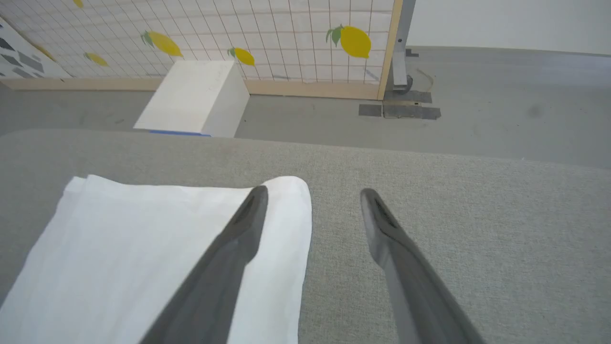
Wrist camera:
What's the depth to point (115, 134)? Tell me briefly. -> The range from the camera to point (115, 134) is 14 inches.
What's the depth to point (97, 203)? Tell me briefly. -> The range from the camera to point (97, 203) is 10 inches.
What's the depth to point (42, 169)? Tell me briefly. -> The range from the camera to point (42, 169) is 13 inches.
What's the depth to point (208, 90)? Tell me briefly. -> The range from the camera to point (208, 90) is 27 inches.
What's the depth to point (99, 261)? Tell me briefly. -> The range from the camera to point (99, 261) is 9 inches.
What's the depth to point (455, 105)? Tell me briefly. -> The range from the camera to point (455, 105) is 28 inches.
